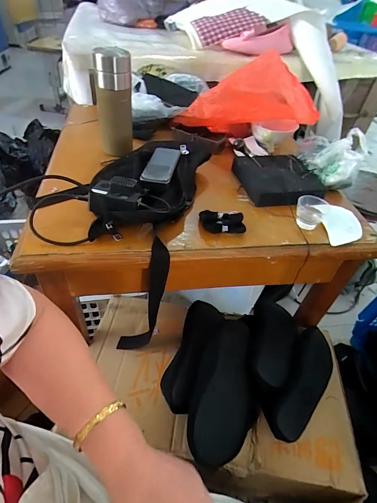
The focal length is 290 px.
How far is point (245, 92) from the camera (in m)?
0.633
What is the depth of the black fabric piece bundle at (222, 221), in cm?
49.6
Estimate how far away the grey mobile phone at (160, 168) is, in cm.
54.2
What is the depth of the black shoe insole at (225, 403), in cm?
53.5
